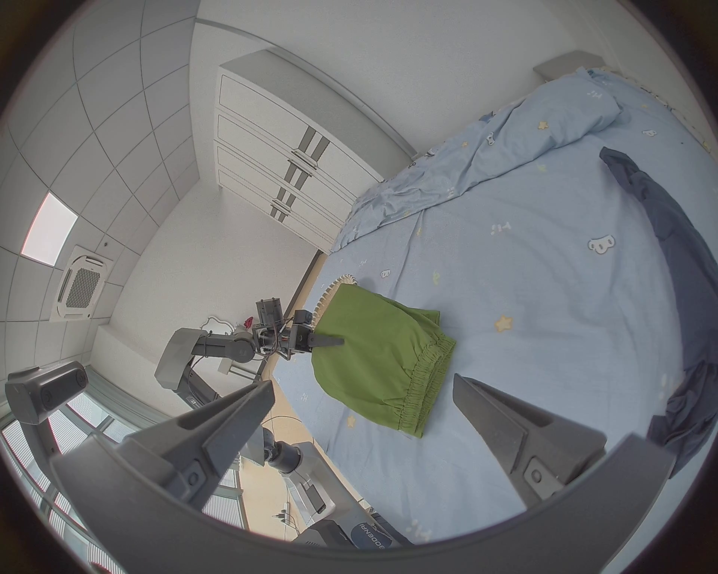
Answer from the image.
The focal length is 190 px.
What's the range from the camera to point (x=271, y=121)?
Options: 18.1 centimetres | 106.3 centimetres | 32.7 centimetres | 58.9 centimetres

106.3 centimetres

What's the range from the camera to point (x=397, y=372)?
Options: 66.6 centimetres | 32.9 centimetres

32.9 centimetres

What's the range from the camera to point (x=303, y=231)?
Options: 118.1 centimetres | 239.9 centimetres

239.9 centimetres

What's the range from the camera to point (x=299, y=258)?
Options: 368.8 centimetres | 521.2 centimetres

368.8 centimetres

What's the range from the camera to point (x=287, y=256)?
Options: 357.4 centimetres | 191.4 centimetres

357.4 centimetres

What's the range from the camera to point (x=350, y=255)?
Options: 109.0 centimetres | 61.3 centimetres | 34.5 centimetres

109.0 centimetres

